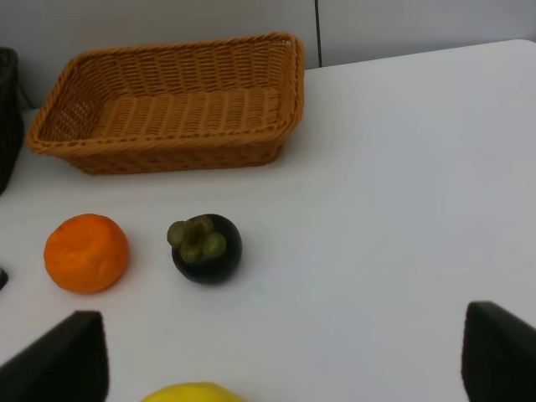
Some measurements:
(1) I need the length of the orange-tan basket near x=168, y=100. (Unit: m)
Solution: 0.292 m
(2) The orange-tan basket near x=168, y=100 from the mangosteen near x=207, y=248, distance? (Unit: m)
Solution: 0.315 m
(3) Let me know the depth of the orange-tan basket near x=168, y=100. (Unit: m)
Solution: 0.673 m
